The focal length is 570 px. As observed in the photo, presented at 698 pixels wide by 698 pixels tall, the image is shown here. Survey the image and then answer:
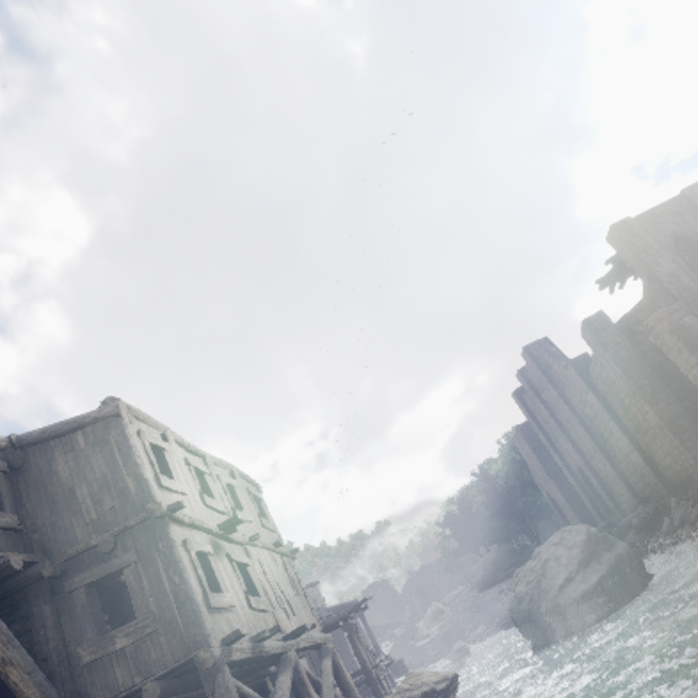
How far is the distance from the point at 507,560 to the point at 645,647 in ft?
201

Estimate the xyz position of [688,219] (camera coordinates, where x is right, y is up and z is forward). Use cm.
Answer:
(1862, 710, 2888)

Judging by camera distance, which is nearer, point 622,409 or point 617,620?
point 617,620

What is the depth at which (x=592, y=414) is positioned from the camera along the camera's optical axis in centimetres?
3330

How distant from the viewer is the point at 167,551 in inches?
445

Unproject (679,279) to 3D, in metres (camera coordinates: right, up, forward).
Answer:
(16.95, 3.54, 27.14)

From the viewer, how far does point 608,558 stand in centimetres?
2338

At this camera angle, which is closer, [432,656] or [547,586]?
[547,586]

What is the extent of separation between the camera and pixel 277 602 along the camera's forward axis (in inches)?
614

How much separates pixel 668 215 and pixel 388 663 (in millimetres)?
30095

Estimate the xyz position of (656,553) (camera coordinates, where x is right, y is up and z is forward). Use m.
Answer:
(13.94, -9.22, 24.48)

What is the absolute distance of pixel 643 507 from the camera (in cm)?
2983

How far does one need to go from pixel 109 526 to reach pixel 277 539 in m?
8.89

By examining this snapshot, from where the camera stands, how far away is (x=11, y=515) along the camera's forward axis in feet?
38.2

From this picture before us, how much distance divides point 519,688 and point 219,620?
523 inches

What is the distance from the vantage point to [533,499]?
196 feet

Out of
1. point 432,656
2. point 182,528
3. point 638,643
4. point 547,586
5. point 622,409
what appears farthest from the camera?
point 432,656

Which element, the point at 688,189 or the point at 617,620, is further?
the point at 688,189

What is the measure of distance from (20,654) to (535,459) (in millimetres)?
46339

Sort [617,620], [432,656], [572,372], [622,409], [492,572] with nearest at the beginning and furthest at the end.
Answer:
[617,620], [622,409], [572,372], [432,656], [492,572]

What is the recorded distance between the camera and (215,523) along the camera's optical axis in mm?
14795

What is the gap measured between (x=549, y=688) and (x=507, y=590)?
154 feet

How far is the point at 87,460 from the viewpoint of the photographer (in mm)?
12523
